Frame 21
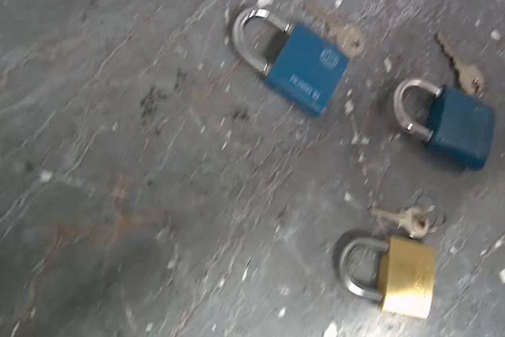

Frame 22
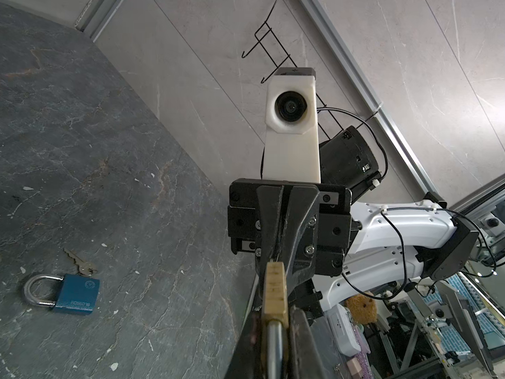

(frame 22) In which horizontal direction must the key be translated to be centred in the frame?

right

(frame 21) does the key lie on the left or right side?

right

